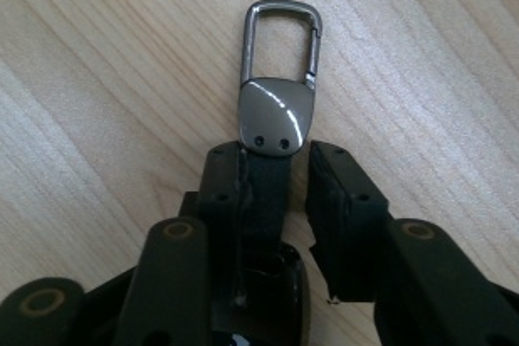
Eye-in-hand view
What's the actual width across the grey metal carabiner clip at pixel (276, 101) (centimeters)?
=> 2.0 cm wide.
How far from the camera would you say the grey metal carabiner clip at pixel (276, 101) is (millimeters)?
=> It's roughly 99 mm from the lens.
